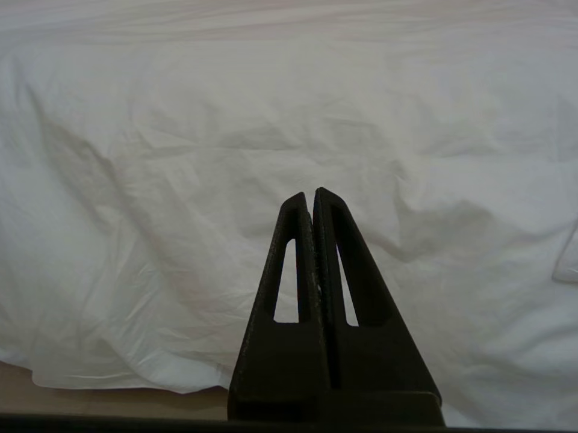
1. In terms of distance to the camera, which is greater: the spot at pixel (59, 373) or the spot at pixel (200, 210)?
the spot at pixel (59, 373)
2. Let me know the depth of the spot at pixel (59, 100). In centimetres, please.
approx. 44.5 cm
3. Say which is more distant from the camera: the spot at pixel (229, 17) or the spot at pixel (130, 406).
the spot at pixel (130, 406)
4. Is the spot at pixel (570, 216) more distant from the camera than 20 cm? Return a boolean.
true
